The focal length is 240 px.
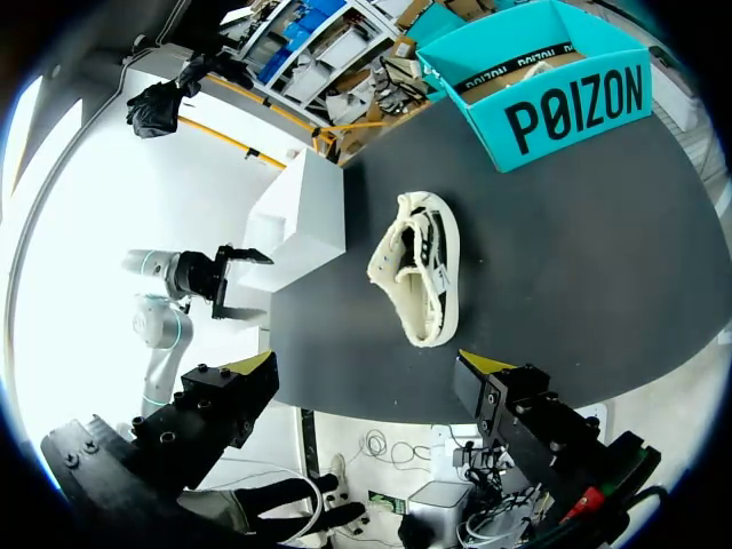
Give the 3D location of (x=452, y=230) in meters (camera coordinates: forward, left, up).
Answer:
(0.365, -0.135, 0.066)

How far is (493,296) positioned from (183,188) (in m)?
1.930

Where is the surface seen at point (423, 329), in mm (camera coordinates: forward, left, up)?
(349, -84, -87)

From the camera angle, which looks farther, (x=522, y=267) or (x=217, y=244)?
(x=217, y=244)

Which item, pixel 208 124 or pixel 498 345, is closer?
pixel 498 345

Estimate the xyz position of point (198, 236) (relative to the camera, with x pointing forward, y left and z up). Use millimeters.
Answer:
(1356, 1166, 248)

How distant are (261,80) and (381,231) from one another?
2.221m

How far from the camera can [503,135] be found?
0.264 metres

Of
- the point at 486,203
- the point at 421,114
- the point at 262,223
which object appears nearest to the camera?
the point at 486,203

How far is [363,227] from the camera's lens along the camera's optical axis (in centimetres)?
55.3

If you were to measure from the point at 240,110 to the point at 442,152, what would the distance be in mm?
2042

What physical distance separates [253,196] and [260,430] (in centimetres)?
179.0

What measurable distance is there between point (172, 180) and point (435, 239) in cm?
187.3

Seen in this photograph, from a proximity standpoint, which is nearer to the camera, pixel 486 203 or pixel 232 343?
pixel 486 203

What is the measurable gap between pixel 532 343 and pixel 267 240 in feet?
2.713

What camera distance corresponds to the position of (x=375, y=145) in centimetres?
60.7

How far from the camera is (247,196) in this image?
1713mm

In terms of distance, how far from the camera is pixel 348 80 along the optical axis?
5.879 feet

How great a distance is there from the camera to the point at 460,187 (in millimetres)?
395

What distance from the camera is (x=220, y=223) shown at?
4.908ft

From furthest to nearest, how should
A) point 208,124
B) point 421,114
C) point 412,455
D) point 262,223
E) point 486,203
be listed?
point 208,124 → point 412,455 → point 262,223 → point 421,114 → point 486,203

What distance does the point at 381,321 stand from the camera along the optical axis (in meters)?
0.447

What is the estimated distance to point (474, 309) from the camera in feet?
1.085
